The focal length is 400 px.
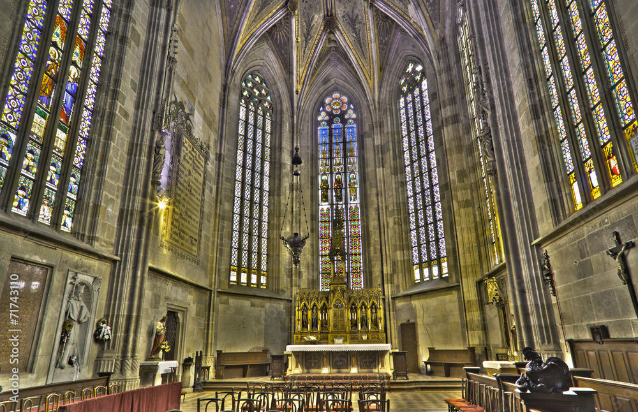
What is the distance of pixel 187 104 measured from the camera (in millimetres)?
13414

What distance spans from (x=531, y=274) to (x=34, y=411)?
9.50 meters

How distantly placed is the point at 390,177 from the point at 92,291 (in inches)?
528

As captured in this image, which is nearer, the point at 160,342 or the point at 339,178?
the point at 160,342

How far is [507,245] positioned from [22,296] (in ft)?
33.2

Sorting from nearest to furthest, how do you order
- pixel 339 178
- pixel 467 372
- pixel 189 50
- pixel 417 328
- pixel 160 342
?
1. pixel 467 372
2. pixel 160 342
3. pixel 189 50
4. pixel 417 328
5. pixel 339 178

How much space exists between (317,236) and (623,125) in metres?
14.3

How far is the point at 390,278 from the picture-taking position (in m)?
17.8

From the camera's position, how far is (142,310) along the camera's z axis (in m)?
9.92

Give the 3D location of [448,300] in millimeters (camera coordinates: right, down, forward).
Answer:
(4852, 3540, 15125)

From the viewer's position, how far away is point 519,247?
9.45m

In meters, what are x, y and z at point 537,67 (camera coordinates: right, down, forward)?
(4.93, -3.12, 9.14)

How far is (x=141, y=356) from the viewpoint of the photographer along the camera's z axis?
10234mm

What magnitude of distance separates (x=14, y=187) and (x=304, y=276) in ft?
42.3

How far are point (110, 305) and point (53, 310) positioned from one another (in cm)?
161

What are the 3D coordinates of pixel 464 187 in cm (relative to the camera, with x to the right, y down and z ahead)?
(541, -67, 1501)

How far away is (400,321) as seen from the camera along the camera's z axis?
17078 millimetres

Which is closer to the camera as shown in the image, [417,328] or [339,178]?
[417,328]

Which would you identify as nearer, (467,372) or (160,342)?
(467,372)

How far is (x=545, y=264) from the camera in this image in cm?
869

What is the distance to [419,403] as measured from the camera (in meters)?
9.54

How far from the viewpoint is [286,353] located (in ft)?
46.0

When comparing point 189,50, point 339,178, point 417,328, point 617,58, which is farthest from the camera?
point 339,178
